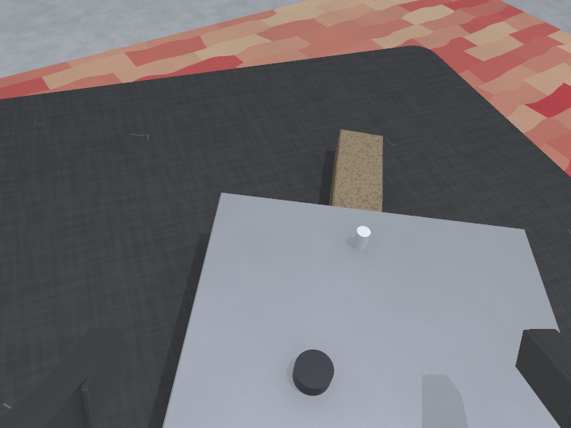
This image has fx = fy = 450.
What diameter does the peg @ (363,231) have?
about 0.2 inches
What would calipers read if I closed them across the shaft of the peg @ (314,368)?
about 0.5 inches
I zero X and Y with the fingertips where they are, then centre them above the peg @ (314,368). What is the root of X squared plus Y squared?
about 0.2 inches
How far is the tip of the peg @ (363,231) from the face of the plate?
about 0.3 inches
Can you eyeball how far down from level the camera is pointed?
about 49°
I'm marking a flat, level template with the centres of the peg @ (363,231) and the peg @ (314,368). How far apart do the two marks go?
about 2.2 inches
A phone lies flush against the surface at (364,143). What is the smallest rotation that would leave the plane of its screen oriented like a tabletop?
about 0°
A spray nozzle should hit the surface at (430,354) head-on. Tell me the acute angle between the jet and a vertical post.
about 0°
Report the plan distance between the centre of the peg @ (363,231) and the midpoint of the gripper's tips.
about 2.4 inches
